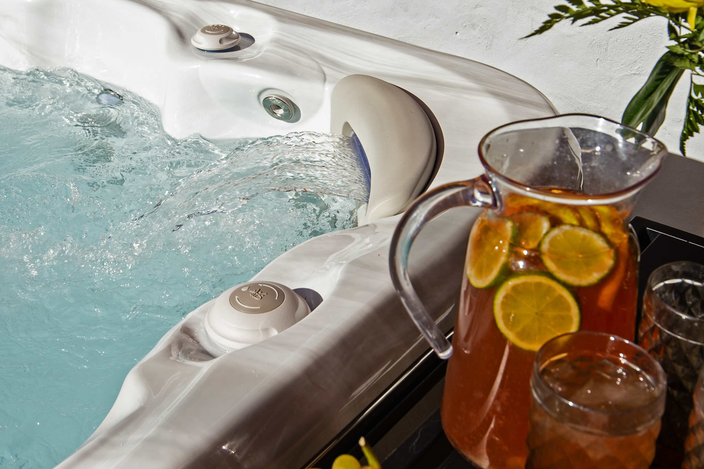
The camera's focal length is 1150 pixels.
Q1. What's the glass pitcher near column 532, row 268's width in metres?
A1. 0.176 meters.

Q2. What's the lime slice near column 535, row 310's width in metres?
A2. 0.061 meters.

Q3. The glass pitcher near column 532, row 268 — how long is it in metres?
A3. 0.258 meters.

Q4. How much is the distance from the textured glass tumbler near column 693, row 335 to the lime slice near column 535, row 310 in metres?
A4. 0.124 meters.

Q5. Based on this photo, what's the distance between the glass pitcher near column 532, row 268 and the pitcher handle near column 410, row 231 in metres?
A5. 0.088 meters.

